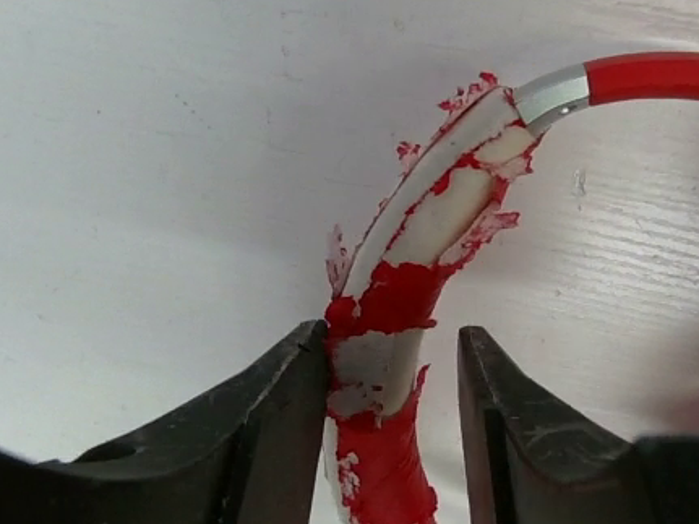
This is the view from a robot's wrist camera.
> How much does the wrist need to advance for the fingertips to be even with the headband at (x=428, y=219)?
0.3 in
